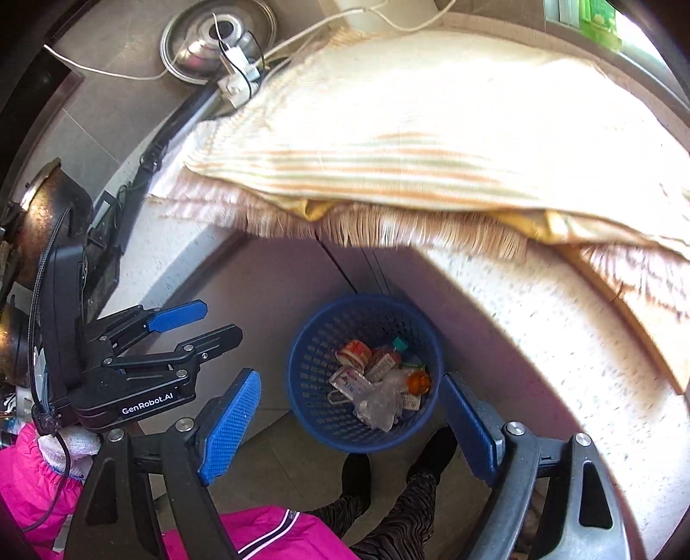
Prompt: camera to the surface at (442, 146) distance pls
Give it in inches. Reply in plain English.
Response: Estimated at 6 inches.

Prompt: camera to the surface at (479, 210) distance pls
Give it in inches. Reply in plain English.
Response: Estimated at 5 inches.

Prompt: camera to the surface at (382, 307) distance pls
Give it in inches. Reply in plain English.
Response: Estimated at 18 inches.

Prompt: camera to the surface at (272, 97) distance pls
Give it in inches. Reply in plain English.
Response: Estimated at 12 inches.

Prompt: camera to the surface at (550, 232) distance pls
Give it in inches. Reply in plain English.
Response: Estimated at 4 inches.

Prompt: camera to the surface at (318, 207) distance pls
Give it in inches. Reply in plain English.
Response: Estimated at 8 inches.

Prompt: Please compute the straight-line distance between the surface at (272, 97) and the surface at (382, 307). Give it in inches. Reply in plain English.
Response: About 15 inches apart.

Prompt: Any idea how far the surface at (479, 210) is from the surface at (318, 207) in inches? Reply in plain English.
Response: Roughly 5 inches.

